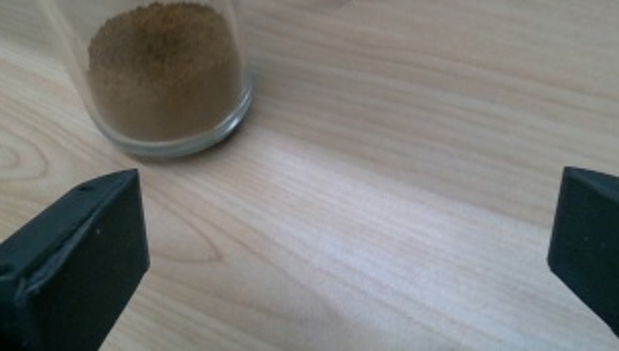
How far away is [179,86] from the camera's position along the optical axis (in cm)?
16.7

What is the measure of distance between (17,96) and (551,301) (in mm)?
242

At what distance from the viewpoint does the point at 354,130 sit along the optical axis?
7.61 inches

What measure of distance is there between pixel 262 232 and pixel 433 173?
0.072 m

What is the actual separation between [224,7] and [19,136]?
11.0 cm

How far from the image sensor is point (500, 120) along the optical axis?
0.196 m

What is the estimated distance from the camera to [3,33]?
24.7 cm

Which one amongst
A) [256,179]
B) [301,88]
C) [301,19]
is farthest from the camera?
[301,19]

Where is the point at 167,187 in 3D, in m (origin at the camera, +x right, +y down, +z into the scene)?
(-0.056, 0.005, 0.174)

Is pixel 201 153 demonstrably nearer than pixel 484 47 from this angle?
Yes

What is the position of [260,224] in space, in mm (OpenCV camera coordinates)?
(-18, 18, 163)

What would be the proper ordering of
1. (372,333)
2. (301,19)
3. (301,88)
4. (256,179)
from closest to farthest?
(372,333) → (256,179) → (301,88) → (301,19)

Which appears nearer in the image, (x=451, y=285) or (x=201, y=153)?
(x=451, y=285)

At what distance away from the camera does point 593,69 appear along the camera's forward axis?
0.218 meters

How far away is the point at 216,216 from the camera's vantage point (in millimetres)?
165

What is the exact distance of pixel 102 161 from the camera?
0.599 ft

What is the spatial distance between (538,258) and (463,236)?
0.025 metres

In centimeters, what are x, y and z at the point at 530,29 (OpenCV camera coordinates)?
(12.3, -8.2, 24.2)

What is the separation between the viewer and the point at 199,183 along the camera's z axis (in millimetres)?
175

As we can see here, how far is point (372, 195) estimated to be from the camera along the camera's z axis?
17.1cm

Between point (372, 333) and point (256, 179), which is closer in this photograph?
point (372, 333)

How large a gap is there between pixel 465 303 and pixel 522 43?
6.21 inches
